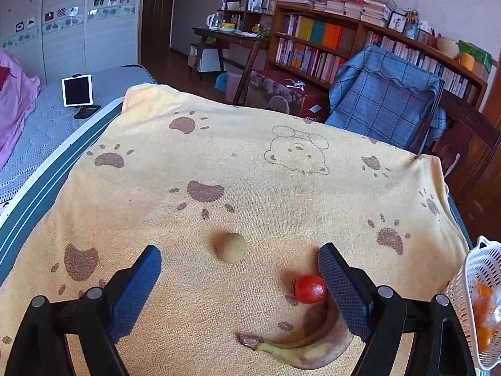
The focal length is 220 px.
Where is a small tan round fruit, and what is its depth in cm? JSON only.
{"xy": [230, 249], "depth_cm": 19.7}
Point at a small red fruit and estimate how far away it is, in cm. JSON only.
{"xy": [309, 287], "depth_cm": 17.2}
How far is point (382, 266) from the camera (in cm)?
20.9
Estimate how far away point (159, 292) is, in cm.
17.0
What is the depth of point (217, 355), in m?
0.140
